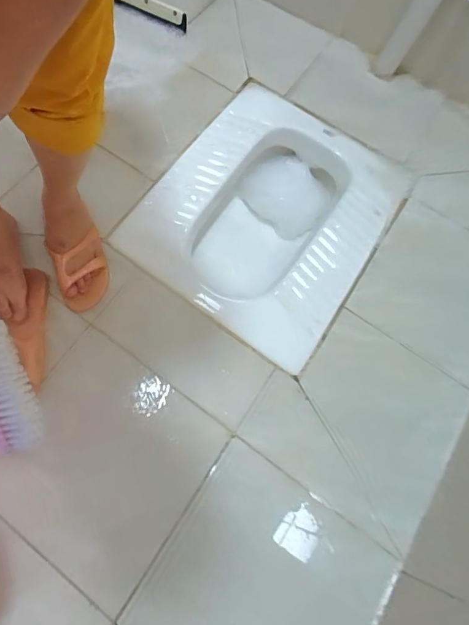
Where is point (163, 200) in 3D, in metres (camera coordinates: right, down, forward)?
(-0.144, -0.226, 0.837)

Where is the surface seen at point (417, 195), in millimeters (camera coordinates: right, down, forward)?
(390, -263, 986)

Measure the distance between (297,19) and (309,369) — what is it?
84.4 cm

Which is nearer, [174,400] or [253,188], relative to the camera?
[174,400]

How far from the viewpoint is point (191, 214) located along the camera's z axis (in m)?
0.841

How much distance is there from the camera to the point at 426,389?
0.814m

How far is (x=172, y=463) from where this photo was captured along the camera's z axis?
70.6cm

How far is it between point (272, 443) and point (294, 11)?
99.7 cm

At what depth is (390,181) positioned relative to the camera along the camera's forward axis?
3.061 feet

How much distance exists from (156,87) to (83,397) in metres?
0.668

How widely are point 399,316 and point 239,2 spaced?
84.2cm

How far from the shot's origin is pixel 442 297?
2.932 ft

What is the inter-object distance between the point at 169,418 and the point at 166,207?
396 millimetres

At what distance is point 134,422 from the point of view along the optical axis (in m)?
0.714

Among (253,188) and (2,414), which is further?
(253,188)

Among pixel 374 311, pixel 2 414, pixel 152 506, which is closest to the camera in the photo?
pixel 2 414

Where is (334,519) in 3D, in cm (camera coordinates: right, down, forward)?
(14.2, 30.4, 72.2)

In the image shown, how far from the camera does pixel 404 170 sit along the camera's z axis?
37.50 inches

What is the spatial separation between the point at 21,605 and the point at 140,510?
197 mm

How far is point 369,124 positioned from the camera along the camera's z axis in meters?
1.043

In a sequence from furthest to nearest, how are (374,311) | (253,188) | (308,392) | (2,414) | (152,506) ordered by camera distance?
(253,188) > (374,311) > (308,392) > (152,506) > (2,414)

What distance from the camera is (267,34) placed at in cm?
100.8

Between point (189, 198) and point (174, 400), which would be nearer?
point (174, 400)
